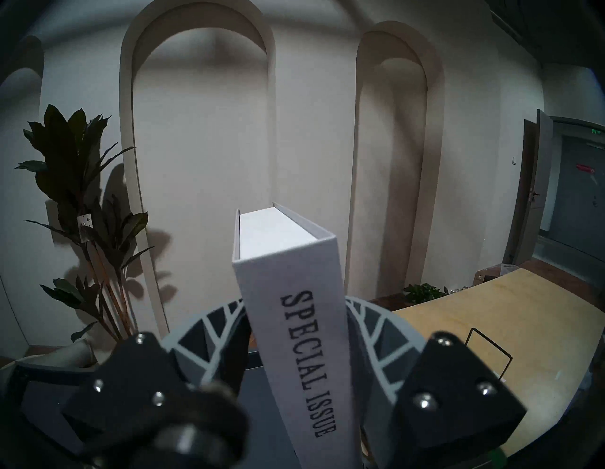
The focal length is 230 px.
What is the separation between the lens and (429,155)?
1.766m

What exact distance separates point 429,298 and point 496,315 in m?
1.075

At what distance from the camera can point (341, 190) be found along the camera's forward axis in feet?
4.865

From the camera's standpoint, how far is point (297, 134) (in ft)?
4.249

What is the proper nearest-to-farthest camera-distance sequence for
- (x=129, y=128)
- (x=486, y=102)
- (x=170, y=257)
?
(x=129, y=128) → (x=170, y=257) → (x=486, y=102)

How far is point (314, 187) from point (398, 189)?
84.9 centimetres

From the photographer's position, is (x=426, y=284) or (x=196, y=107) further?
(x=426, y=284)

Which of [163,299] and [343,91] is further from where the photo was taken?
[163,299]

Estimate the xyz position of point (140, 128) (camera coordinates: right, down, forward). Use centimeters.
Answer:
(-89.6, -59.5, 117.5)

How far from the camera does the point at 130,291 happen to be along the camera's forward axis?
1.233 metres

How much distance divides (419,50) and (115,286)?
262.6 centimetres

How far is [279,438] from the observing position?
332 millimetres

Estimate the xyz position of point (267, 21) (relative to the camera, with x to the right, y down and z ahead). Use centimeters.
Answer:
(-16.9, -112.9, 105.5)

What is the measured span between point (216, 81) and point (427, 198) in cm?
175.5

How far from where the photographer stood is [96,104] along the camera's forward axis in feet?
2.984

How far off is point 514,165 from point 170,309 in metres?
3.932

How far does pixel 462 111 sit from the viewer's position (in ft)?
5.308

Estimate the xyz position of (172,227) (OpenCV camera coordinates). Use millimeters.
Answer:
(-795, -38, 1398)

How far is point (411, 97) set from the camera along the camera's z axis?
5.453 feet

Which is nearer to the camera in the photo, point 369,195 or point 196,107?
point 196,107

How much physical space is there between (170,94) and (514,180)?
3.692 m

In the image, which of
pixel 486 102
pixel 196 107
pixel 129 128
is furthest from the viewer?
pixel 486 102

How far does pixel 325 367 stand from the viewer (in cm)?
10.7
